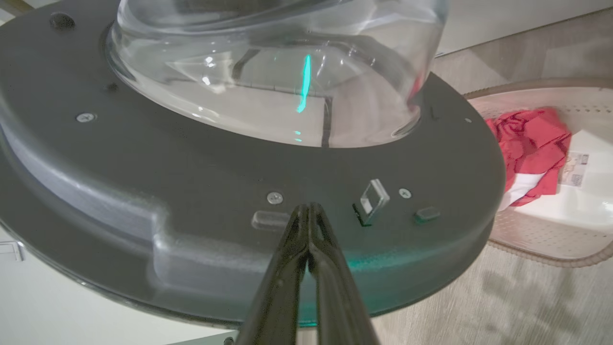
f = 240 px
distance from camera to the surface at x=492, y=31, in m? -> 0.433 metres
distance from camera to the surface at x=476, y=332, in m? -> 0.526 metres
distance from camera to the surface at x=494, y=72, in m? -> 0.501 metres
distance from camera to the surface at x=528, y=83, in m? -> 0.328 metres
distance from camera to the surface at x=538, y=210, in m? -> 0.415 metres
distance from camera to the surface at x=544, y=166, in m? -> 0.376 metres
